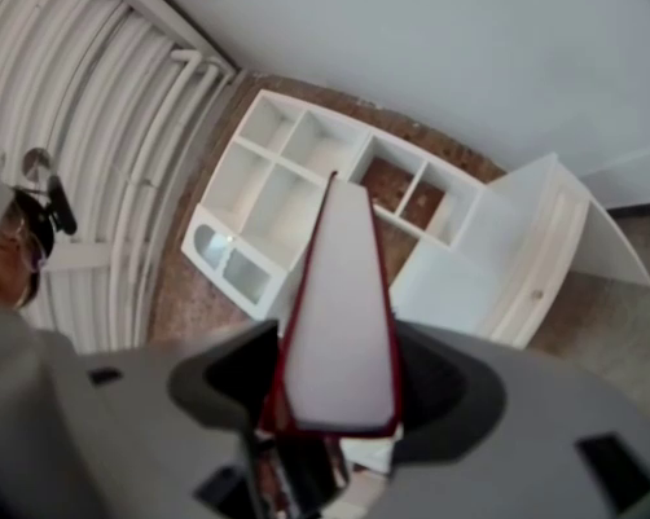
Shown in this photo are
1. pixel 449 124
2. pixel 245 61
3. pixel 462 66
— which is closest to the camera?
pixel 462 66

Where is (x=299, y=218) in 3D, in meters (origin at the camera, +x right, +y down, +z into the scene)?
(-0.134, -0.217, 1.005)

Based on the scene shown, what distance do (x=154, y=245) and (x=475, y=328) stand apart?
6.624 feet

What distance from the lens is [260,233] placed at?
100.5 cm

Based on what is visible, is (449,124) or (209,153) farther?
(209,153)

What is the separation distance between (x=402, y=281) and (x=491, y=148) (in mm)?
796

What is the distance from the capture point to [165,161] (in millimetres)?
1013

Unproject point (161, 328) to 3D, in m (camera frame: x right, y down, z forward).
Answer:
(-1.636, 0.742, 1.636)

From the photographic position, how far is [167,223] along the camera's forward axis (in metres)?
1.386

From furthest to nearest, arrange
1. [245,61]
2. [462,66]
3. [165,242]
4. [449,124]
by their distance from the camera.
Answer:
[165,242]
[245,61]
[449,124]
[462,66]

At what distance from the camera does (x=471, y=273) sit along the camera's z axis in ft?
1.527

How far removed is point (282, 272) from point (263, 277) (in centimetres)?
11.2

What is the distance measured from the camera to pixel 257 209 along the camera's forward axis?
853 mm

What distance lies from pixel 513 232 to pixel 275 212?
0.986m

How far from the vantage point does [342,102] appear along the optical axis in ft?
3.009

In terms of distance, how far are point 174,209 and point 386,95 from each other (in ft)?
5.719

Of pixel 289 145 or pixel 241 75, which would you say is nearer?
pixel 289 145

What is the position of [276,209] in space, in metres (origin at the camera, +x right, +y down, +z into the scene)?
(-0.259, -0.263, 0.993)

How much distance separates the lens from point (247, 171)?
1.018 meters

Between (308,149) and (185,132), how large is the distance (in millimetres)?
997

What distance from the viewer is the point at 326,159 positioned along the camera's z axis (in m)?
0.920

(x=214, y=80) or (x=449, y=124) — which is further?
(x=214, y=80)

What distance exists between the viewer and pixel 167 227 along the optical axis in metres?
1.406
